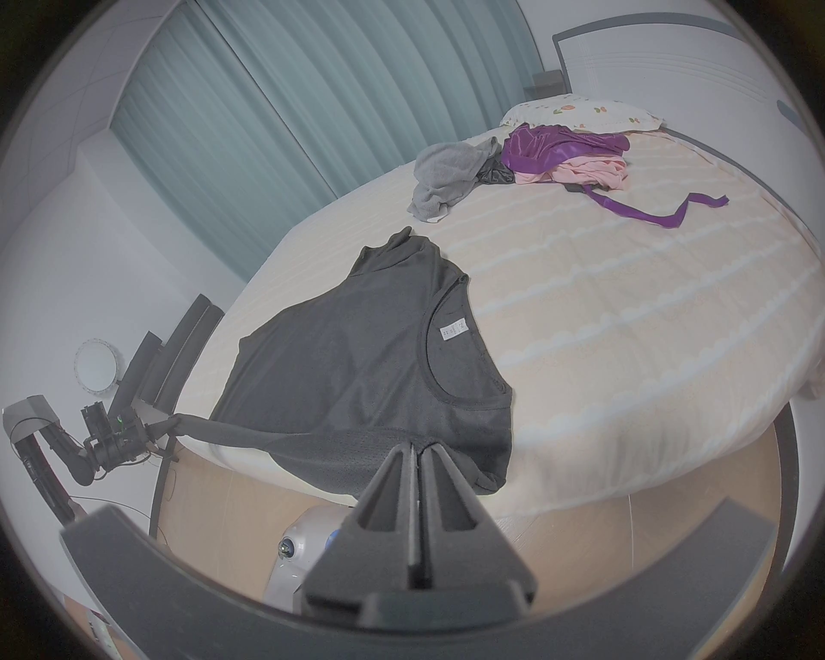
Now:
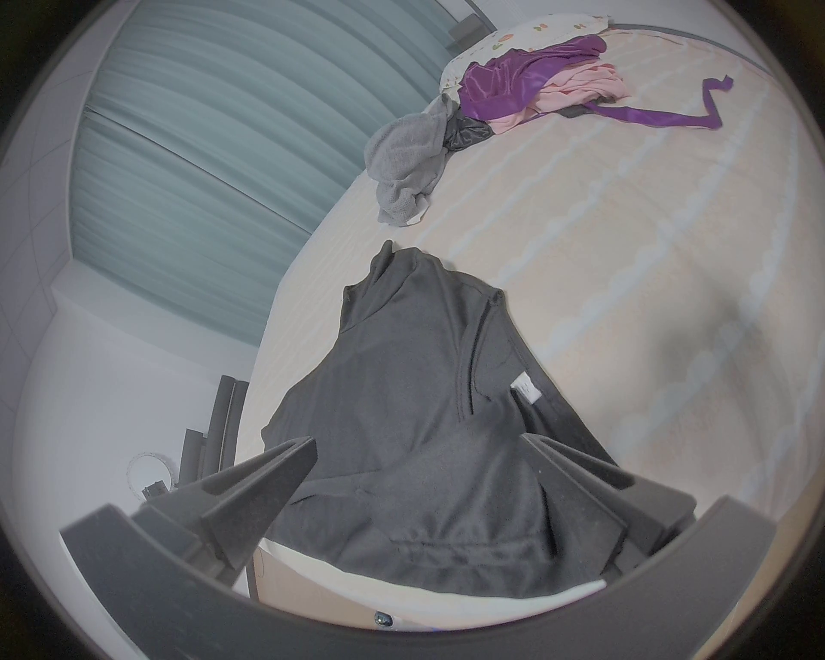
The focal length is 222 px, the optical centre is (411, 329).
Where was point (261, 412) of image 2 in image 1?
[242, 326]
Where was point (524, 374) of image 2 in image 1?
[462, 319]
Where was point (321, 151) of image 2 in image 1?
[377, 130]
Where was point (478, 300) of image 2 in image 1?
[453, 277]
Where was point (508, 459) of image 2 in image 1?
[438, 359]
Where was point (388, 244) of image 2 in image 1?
[408, 229]
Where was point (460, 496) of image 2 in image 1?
[402, 378]
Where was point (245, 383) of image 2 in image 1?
[218, 308]
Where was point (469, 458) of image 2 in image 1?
[415, 357]
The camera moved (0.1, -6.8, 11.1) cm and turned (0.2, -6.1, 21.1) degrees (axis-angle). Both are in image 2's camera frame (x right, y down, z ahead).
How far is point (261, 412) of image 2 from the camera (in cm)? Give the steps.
Match in image 1: (242, 326)
Lens distortion: too large to triangulate
Depth: about 59.1 cm
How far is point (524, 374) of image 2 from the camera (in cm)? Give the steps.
Match in image 1: (462, 319)
Lens distortion: too large to triangulate
Depth: about 14.3 cm
